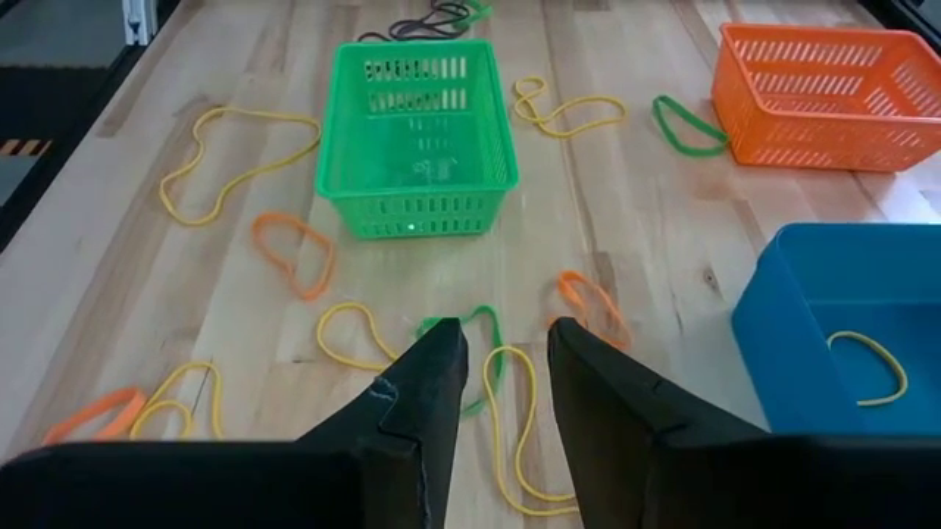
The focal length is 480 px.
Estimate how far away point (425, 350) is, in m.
0.087
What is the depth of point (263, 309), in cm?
27.9
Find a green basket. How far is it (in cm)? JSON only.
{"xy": [416, 171], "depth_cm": 34.8}
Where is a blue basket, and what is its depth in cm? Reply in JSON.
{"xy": [847, 276], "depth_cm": 26.9}
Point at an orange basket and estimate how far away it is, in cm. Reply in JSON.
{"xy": [828, 93], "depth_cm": 40.1}
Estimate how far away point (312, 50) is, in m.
0.437
